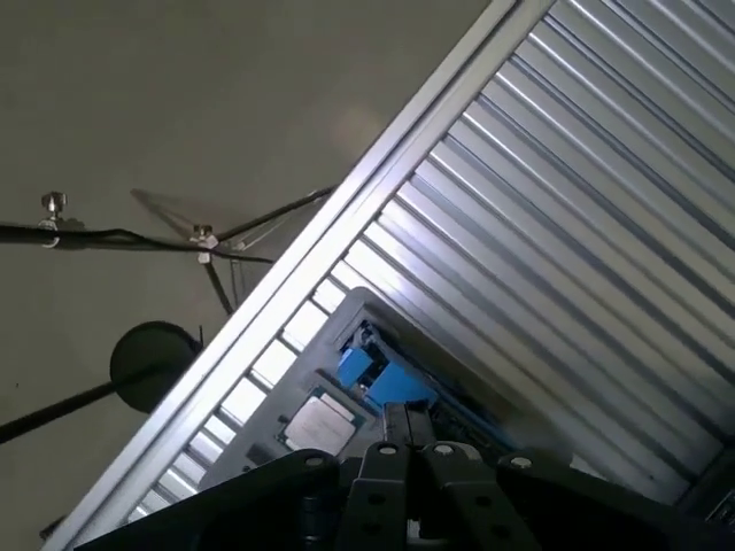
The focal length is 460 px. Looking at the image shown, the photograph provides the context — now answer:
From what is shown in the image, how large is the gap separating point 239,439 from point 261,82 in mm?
1036

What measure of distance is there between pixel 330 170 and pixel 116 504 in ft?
3.023

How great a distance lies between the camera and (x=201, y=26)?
115.5 cm

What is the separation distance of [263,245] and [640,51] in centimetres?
91.3

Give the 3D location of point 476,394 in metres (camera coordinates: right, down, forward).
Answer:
(0.084, 0.087, 0.350)

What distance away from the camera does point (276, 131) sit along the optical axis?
1151 millimetres

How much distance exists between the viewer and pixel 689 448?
1.165 ft

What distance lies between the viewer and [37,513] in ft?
3.829

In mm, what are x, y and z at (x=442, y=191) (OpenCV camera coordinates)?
(59, -71, 354)

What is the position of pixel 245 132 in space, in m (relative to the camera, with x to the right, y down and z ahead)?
(-0.309, -0.380, 1.151)

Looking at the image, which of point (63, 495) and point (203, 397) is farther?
point (63, 495)

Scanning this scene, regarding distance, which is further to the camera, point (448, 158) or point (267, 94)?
point (267, 94)

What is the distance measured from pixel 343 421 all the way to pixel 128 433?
3.459 ft

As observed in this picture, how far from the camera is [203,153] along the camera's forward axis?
115.2cm

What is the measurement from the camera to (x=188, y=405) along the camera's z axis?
0.354 m

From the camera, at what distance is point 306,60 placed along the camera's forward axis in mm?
1151

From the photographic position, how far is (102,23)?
1.159 m

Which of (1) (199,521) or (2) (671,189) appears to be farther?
(2) (671,189)

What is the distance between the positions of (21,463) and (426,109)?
138.5 cm

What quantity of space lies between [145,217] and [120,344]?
0.326m

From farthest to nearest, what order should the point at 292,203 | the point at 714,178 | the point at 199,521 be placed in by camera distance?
the point at 292,203 > the point at 714,178 > the point at 199,521

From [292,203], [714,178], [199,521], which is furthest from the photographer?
[292,203]

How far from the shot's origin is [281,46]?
45.35 inches
